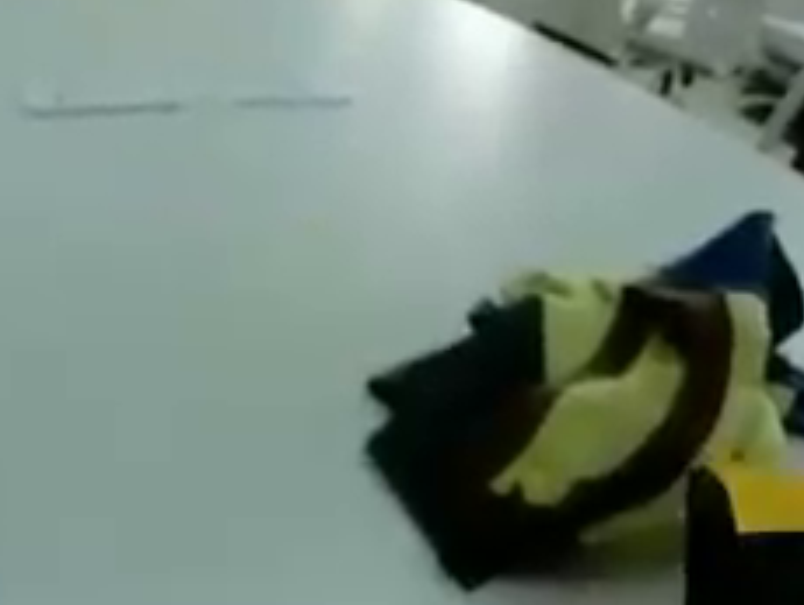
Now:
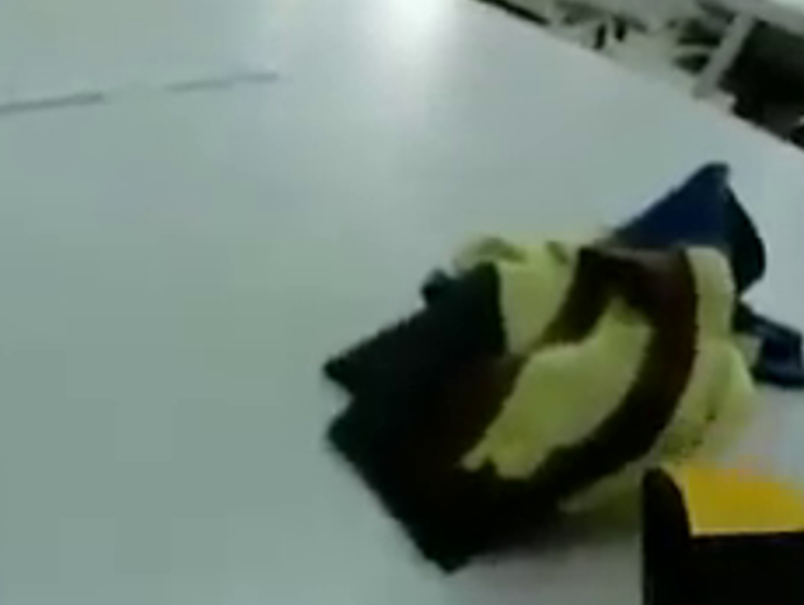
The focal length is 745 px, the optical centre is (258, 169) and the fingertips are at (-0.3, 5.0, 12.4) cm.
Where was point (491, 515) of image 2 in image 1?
[514, 539]
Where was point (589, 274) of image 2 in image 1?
[631, 312]
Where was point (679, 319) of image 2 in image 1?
[713, 362]
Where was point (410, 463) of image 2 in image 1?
[442, 483]
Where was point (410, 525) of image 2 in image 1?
[436, 543]
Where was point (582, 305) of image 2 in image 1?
[621, 342]
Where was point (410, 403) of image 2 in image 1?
[448, 424]
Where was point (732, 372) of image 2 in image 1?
[763, 420]
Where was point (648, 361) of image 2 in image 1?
[678, 400]
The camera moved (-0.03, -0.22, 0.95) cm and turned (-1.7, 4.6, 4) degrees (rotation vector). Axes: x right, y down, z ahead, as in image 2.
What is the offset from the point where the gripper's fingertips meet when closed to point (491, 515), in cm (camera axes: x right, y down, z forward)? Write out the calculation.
Same point in image 1: (514, 539)
Lens distortion: too large to triangulate
Depth by eye: about 24.2 cm
Right of the camera: about 8.5 cm
Down from the camera: about 12.7 cm
From the fingertips = (right, down, depth) - fingertips = (8.5, 12.7, 24.2) - (-0.3, 5.0, 12.4) = (8.8, 7.7, 11.8) cm
Between the fingers? no
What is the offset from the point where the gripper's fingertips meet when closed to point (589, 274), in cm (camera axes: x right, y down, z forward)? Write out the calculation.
Same point in image 1: (631, 312)
Lens distortion: too large to triangulate
Depth by eye: about 28.8 cm
Right of the camera: about 13.9 cm
Down from the camera: about 4.4 cm
From the fingertips = (right, down, depth) - fingertips = (13.9, 4.4, 28.8) - (-0.3, 5.0, 12.4) = (14.2, -0.6, 16.4) cm
Between the fingers? no
